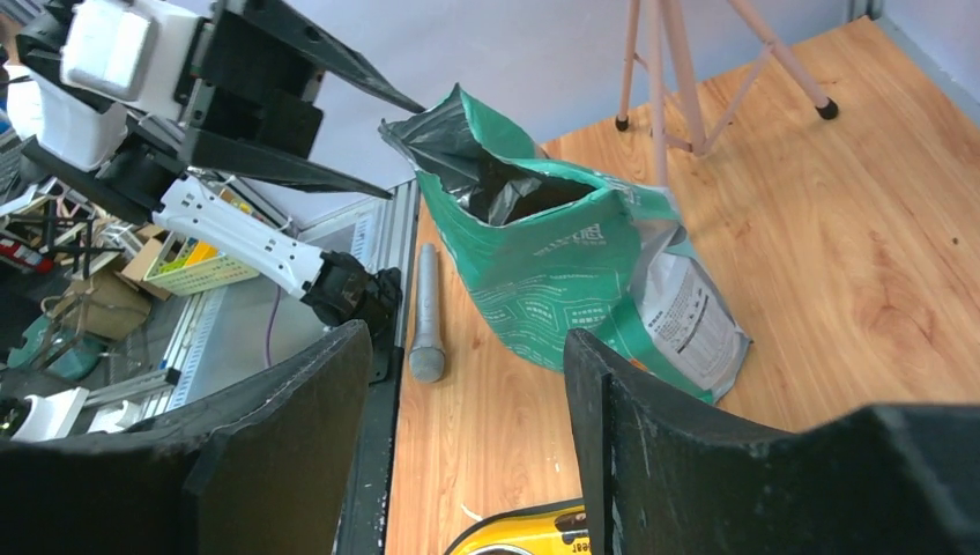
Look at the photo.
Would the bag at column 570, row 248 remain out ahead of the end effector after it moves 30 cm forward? No
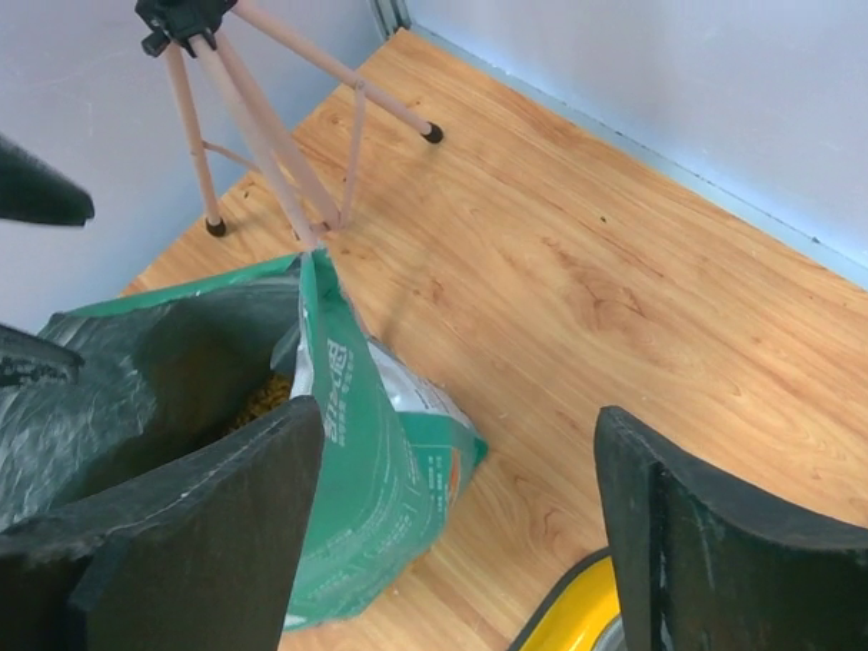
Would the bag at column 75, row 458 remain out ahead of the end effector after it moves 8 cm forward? No
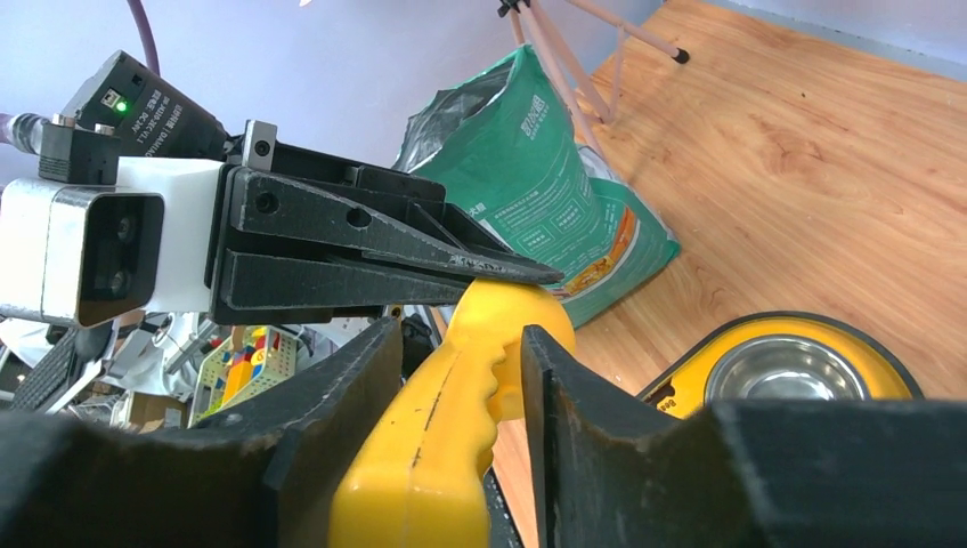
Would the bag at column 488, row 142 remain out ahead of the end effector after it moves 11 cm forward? Yes
